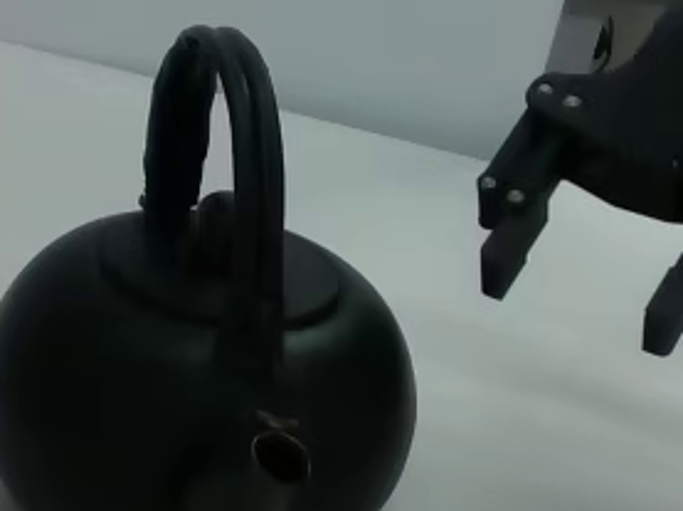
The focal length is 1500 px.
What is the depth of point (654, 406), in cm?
61.0
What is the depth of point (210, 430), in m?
0.403
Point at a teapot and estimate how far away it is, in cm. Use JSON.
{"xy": [198, 398], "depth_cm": 40.5}
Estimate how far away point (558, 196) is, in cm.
80.7
